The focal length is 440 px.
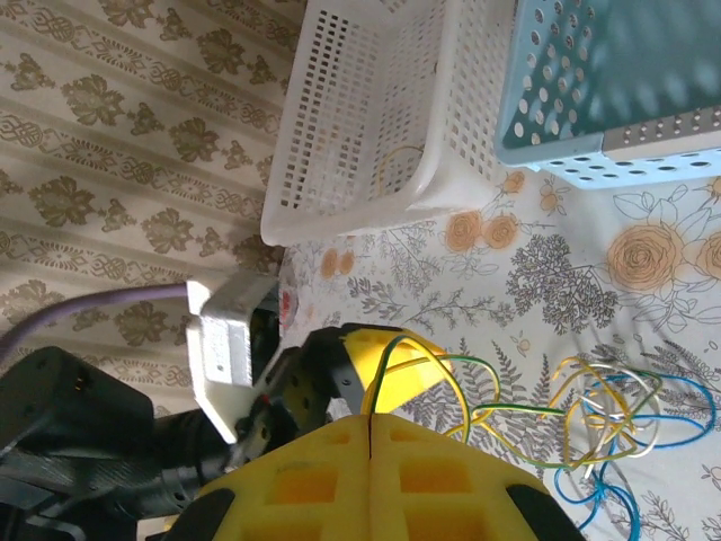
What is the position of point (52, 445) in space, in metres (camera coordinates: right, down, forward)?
(-0.136, 0.077, 0.190)

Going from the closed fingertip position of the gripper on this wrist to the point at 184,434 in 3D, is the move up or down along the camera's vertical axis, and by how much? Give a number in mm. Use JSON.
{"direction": "down", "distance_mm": 52}

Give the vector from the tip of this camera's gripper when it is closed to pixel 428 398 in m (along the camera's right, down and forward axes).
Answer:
(0.052, 0.069, 0.267)

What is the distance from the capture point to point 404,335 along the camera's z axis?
0.819 ft

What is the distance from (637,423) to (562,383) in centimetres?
4.6

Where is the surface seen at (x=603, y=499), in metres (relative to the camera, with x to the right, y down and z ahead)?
(0.131, 0.125, 0.238)

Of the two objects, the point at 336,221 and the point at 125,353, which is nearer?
the point at 336,221

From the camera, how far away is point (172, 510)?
23.5 centimetres

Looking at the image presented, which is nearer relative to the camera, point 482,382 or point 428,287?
point 482,382

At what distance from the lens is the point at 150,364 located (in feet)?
2.136

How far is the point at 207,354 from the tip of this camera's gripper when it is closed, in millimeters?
119

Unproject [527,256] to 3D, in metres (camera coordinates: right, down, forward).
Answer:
(0.118, -0.010, 0.315)

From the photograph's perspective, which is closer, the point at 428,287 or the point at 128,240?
the point at 428,287

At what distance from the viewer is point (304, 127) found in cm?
49.4

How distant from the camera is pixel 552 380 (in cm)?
27.8

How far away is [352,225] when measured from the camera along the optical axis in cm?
31.8

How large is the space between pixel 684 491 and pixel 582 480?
50 mm

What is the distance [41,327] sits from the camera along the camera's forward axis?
574 mm

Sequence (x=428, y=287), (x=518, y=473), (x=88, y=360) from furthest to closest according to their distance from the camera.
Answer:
(x=88, y=360) → (x=428, y=287) → (x=518, y=473)

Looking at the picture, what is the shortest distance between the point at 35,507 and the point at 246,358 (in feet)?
0.453

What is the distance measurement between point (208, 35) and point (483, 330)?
0.600 meters

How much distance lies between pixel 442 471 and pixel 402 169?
1.358 feet

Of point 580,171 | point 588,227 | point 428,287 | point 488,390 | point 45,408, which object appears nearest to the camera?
point 45,408

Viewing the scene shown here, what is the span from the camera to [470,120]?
0.310 meters

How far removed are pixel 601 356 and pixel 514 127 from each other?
14.4cm

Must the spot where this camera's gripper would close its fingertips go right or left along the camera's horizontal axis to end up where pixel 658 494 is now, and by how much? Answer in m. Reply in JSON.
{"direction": "right", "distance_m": 0.147}

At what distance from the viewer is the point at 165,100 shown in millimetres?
627
